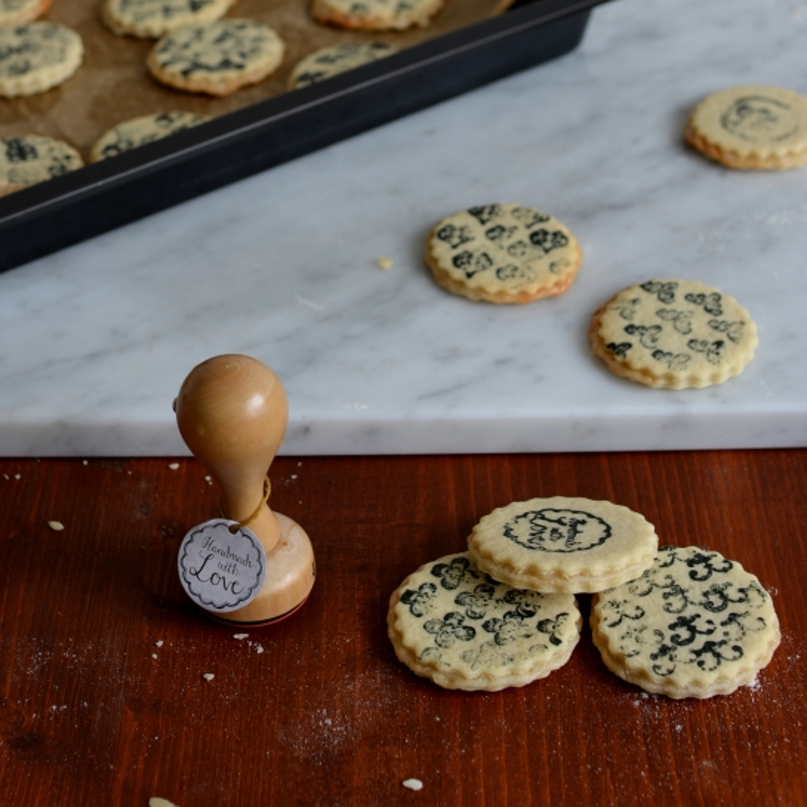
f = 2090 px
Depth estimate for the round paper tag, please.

The round paper tag lies at roughly 605 millimetres from the camera.

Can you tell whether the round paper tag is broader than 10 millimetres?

yes

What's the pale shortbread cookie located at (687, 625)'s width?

In reality, the pale shortbread cookie located at (687, 625) is 53 millimetres wide.

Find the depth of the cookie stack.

The scene depth at the cookie stack is 603 millimetres.

